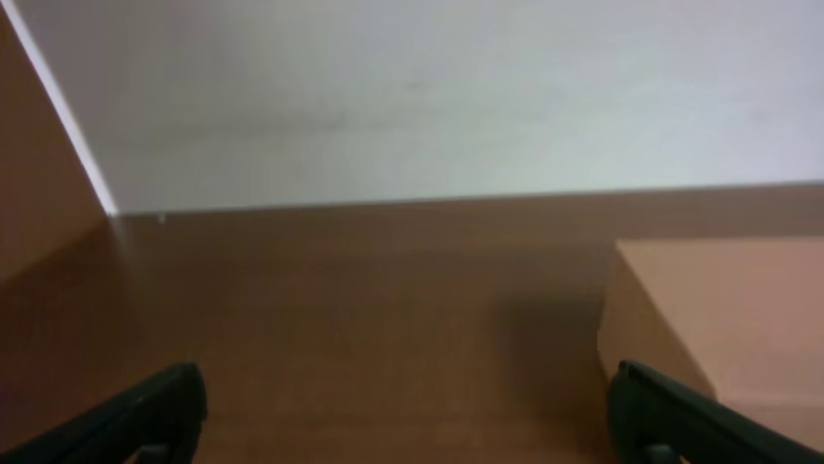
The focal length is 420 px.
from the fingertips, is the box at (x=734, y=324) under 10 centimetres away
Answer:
no
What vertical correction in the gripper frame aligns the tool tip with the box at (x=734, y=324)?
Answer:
down 6.4 centimetres
